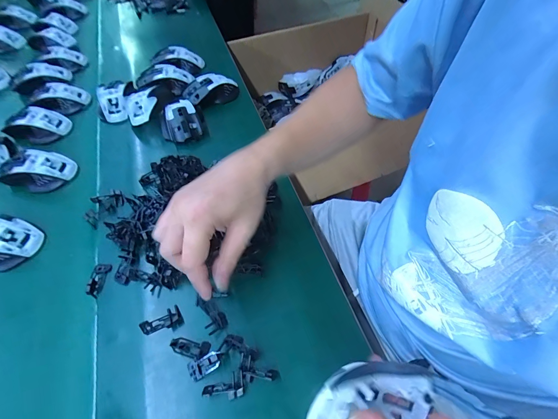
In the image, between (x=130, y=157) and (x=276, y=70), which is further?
(x=276, y=70)

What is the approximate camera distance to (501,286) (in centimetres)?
24.0

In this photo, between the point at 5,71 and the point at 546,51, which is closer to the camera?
the point at 546,51

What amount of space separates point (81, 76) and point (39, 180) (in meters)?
0.360

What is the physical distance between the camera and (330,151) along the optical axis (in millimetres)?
365

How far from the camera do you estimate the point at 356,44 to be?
2.875 ft

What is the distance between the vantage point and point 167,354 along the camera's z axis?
12.72 inches

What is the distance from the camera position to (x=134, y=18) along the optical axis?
0.843m

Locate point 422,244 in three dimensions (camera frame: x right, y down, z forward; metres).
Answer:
(0.164, 0.040, 0.326)

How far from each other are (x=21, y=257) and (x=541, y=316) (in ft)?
1.902

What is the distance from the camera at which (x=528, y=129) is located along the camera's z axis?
0.198m

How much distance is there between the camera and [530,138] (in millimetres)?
198

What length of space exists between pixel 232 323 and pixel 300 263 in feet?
0.416

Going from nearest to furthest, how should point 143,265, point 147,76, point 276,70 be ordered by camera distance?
point 143,265, point 147,76, point 276,70

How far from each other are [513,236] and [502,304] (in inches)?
2.30

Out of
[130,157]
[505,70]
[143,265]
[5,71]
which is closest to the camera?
[505,70]

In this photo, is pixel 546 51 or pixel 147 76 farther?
pixel 147 76

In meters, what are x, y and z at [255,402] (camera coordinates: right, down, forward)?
(-0.024, 0.203, 0.300)

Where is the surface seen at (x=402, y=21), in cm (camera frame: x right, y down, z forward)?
(12.6, -19.2, 29.1)

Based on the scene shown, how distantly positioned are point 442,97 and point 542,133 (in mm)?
88

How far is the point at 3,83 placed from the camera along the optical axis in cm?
65.6

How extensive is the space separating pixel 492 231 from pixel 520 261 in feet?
0.101

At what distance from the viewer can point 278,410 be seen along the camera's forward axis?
300 millimetres
